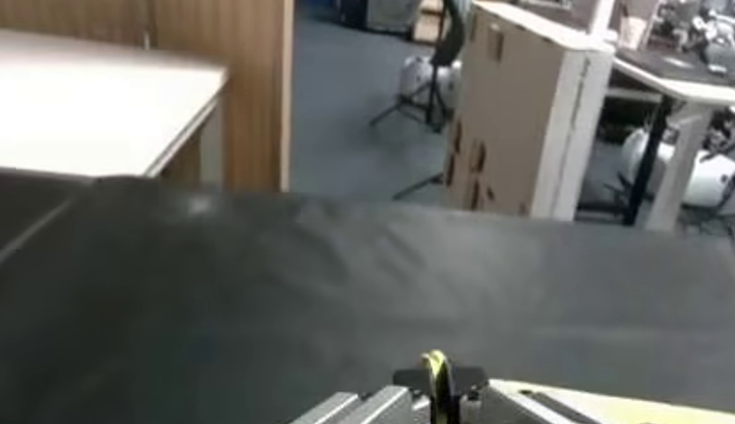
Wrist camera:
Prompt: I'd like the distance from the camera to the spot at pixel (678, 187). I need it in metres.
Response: 1.52

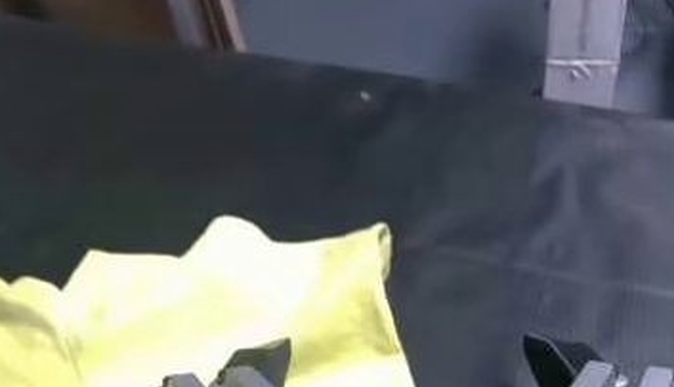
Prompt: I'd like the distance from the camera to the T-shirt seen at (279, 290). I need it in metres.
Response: 0.28

